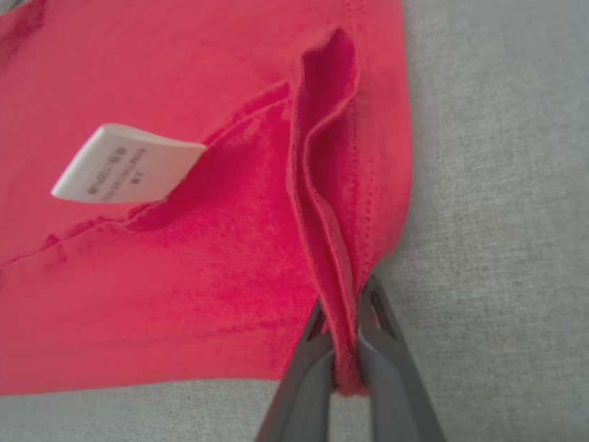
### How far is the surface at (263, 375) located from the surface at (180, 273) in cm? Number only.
5.5

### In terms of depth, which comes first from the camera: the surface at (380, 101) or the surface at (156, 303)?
surface at (380, 101)

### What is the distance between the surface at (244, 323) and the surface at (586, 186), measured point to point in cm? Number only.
11.7

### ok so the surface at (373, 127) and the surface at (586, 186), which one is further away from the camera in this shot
surface at (373, 127)

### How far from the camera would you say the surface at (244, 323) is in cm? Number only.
13.2

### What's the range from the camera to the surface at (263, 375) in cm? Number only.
12.6

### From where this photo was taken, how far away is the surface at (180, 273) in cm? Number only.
15.0

